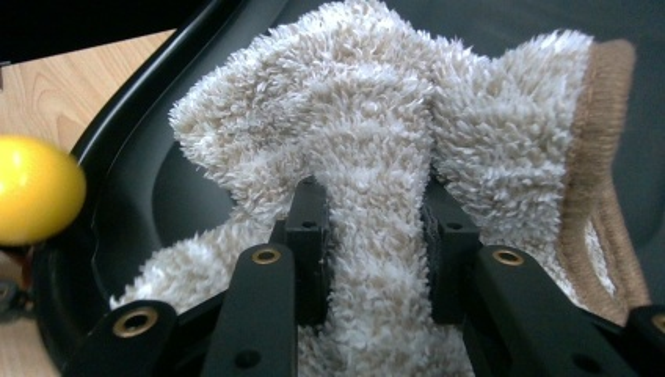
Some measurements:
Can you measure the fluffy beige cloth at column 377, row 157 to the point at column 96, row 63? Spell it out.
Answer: Thirty-eight centimetres
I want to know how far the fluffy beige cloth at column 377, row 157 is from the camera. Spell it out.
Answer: Nine centimetres
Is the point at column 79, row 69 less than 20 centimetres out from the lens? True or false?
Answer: False
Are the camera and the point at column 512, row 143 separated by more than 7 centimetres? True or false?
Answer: True
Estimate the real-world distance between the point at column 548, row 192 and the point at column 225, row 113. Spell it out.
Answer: Ten centimetres
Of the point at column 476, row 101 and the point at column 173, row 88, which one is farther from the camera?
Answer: The point at column 173, row 88
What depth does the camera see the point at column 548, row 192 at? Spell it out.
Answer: Nine centimetres
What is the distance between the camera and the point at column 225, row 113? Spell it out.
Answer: Eleven centimetres
